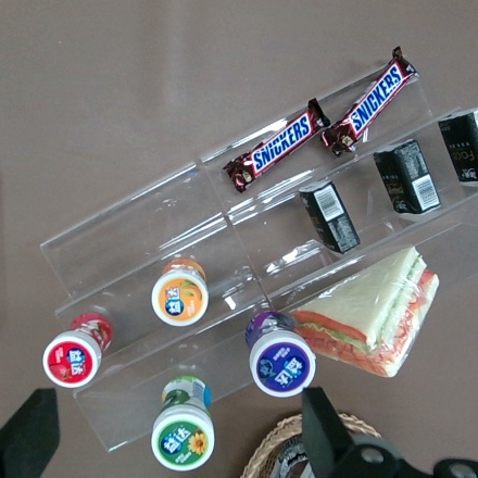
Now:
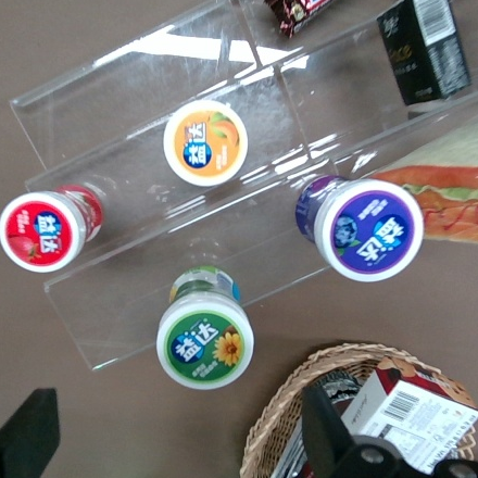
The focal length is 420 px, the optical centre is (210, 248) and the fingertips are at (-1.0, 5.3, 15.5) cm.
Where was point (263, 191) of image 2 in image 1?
[222, 322]
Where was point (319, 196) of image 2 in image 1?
[256, 334]
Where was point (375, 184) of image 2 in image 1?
[283, 336]
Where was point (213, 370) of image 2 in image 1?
[189, 458]
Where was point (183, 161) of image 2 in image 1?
[165, 311]
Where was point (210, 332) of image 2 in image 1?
[185, 433]
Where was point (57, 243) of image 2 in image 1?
[82, 368]
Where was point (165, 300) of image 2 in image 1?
[159, 400]
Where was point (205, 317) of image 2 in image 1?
[182, 424]
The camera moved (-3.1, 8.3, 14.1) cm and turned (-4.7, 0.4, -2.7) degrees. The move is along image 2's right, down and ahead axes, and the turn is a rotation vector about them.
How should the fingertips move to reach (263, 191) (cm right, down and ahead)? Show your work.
In image 1: (222, 322)
Lens distortion: small
Corrected for the turn = (222, 322) rotated by (4.7, -0.4, 2.7) degrees = (216, 287)
Parallax in y = 287 - 191 = 96 px
Pixels from centre = 287 - 248 = 39 px
Depth = (focal length · move down - pixels from centre · move ahead) / parallax = (420 · 8.3 - 39 · 14.1) / 96 = (3486 - 549.9) / 96 = 2936.1 / 96 = 30.6 cm
Right of the camera = (x - centre x) · depth / focal length = (263 - 210) · 30.6 / 420 = 3.9 cm
Down from the camera = (y - centre y) · depth / focal length = (191 - 248) · 30.6 / 420 = -4.2 cm
From the fingertips = (right, down, depth) - fingertips = (3.9, -4.2, 30.6) - (-1.0, 5.3, 15.5) = (4.9, -9.5, 15.1) cm
Would the fingertips close on that exact spot? no
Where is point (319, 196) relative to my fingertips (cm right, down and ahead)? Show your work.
In image 1: (256, 334)
Lens distortion: small
Corrected for the turn = (256, 334) rotated by (4.7, -0.4, 2.7) degrees = (249, 301)
Parallax in y = 301 - 196 = 105 px
Pixels from centre = 301 - 248 = 53 px
Depth = (focal length · move down - pixels from centre · move ahead) / parallax = (420 · 8.3 - 53 · 14.1) / 105 = (3486 - 747.3) / 105 = 2738.7 / 105 = 26.1 cm
Right of the camera = (x - centre x) · depth / focal length = (319 - 210) · 26.1 / 420 = 6.8 cm
Down from the camera = (y - centre y) · depth / focal length = (196 - 248) · 26.1 / 420 = -3.2 cm
From the fingertips = (right, down, depth) - fingertips = (6.8, -3.2, 26.1) - (-1.0, 5.3, 15.5) = (7.8, -8.5, 10.6) cm
Would the fingertips close on that exact spot? no
